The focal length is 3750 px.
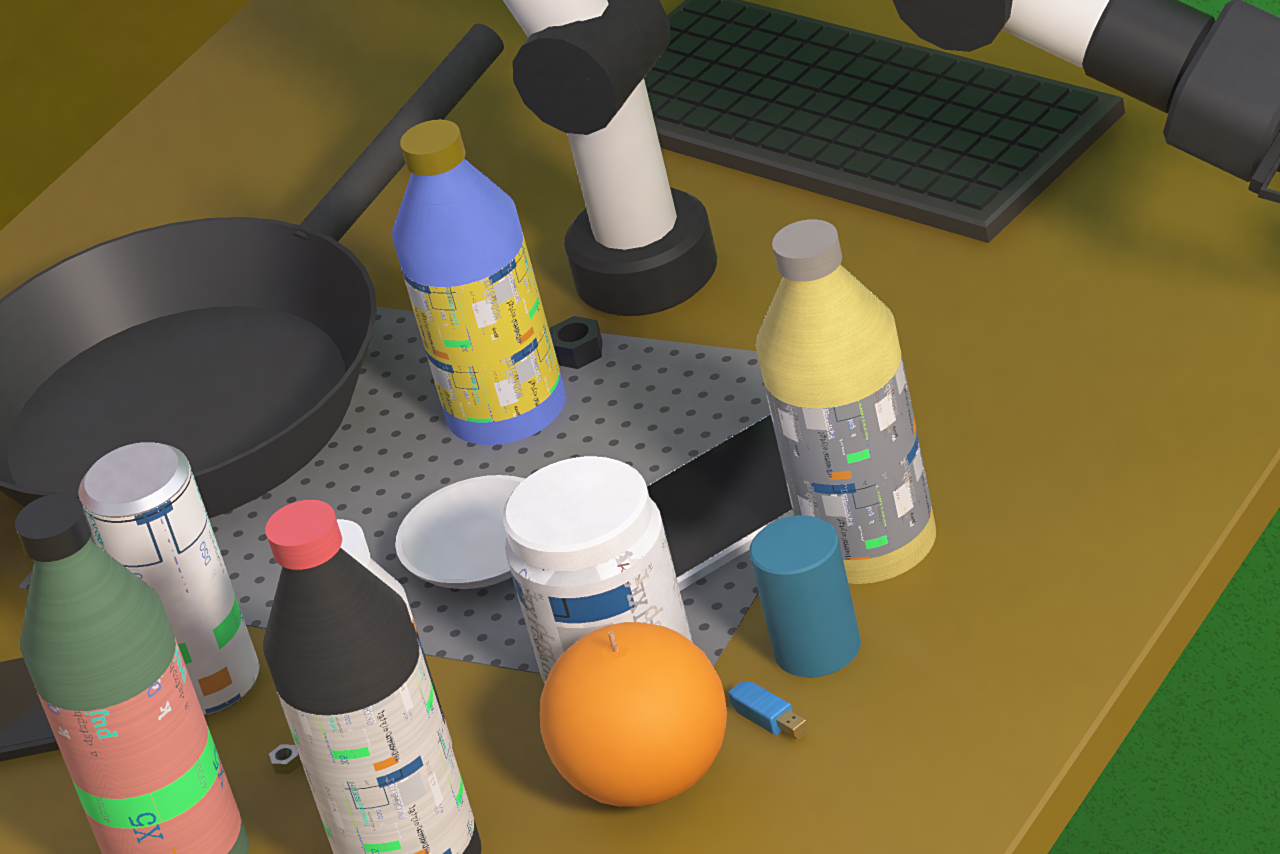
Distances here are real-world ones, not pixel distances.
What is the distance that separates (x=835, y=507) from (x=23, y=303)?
529 mm

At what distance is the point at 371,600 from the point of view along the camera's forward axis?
1588 mm

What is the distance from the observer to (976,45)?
1782 mm

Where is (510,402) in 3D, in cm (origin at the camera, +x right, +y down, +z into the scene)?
(-6.6, -1.2, 190.7)

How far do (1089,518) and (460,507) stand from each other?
31.6 cm

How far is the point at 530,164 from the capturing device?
2126mm

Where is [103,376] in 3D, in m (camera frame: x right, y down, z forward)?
(-0.291, -0.027, 2.036)

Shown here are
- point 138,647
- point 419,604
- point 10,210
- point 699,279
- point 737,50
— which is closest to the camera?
point 138,647

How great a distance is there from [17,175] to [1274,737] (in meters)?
1.656

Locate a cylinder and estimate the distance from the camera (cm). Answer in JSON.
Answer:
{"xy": [805, 596], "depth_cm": 170.2}

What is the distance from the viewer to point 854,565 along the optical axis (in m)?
1.773

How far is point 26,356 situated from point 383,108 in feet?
0.946

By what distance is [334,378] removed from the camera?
1991 mm

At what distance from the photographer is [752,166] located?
2.065 meters

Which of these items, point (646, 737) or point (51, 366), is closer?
point (646, 737)

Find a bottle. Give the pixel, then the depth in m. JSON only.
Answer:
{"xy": [360, 698], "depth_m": 1.591}

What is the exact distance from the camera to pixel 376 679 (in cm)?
159.0

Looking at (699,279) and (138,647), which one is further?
(699,279)

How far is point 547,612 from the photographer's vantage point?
1.707 meters
